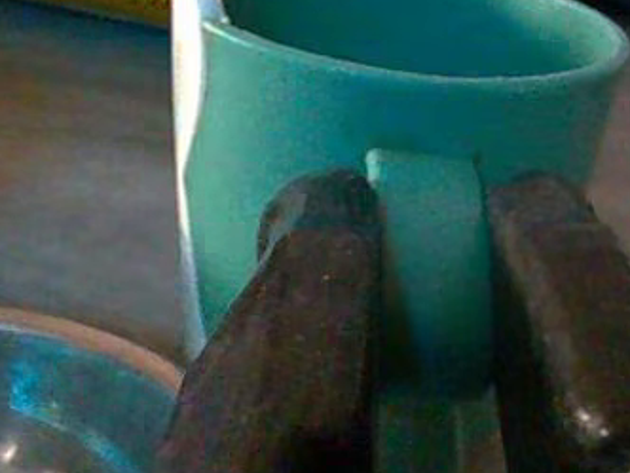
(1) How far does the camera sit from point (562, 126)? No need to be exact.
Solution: approximately 0.11 metres
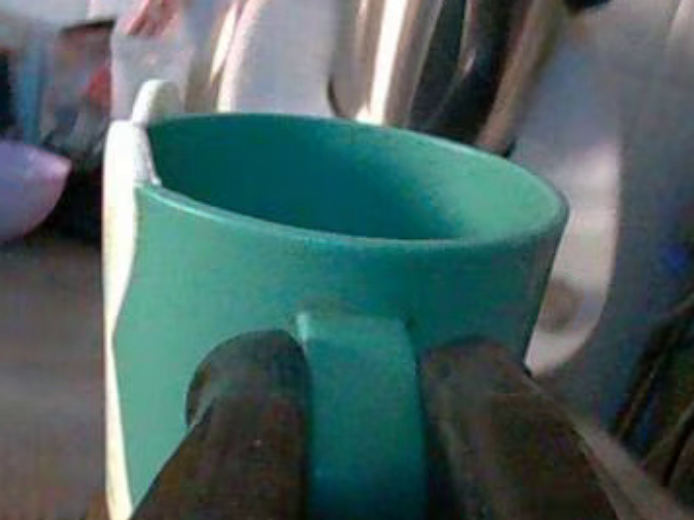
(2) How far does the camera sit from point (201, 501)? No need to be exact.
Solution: approximately 0.06 metres
